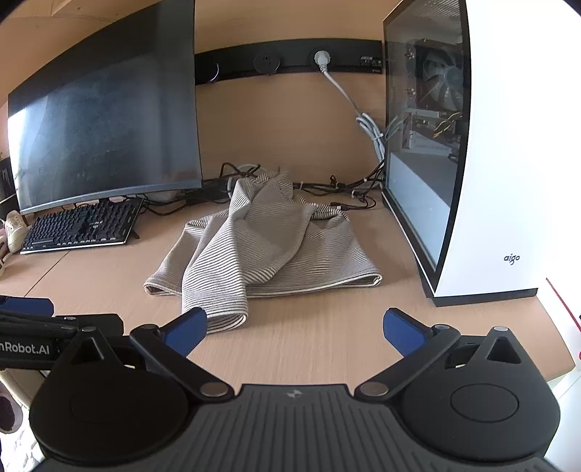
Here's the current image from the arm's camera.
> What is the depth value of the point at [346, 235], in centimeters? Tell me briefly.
The point at [346, 235] has a depth from the camera of 46.8 cm.
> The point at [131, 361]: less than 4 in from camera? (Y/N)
Y
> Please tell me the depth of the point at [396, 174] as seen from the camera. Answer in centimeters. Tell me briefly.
In this image, the depth of the point at [396, 174] is roughly 50.4 cm.
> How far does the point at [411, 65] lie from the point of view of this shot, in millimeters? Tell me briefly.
Relative to the camera, the point at [411, 65] sits at a depth of 352 mm.
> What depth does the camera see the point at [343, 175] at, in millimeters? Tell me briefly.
The range from the camera to the point at [343, 175] is 658 mm.
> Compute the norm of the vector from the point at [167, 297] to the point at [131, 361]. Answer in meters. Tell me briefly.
Going straight from the point at [167, 297] to the point at [131, 361] covers 0.324 m.
